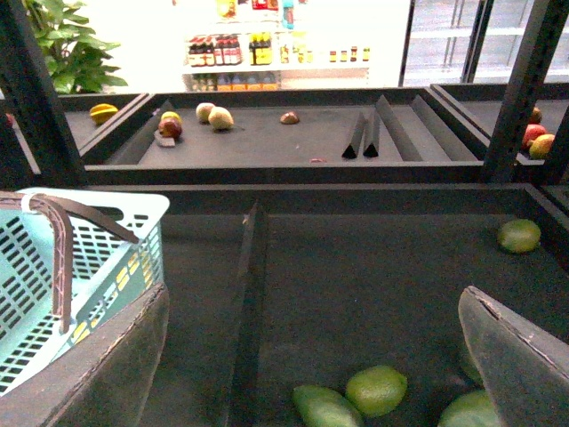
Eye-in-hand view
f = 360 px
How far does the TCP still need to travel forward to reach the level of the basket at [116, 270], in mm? Roughly 272 mm.
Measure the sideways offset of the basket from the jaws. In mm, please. 220 mm left.
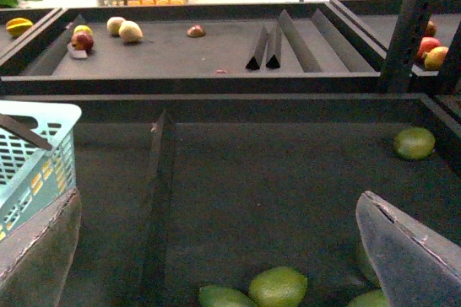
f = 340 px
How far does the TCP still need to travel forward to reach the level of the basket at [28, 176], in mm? Roughly 270 mm.
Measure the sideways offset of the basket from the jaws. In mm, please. 222 mm left.
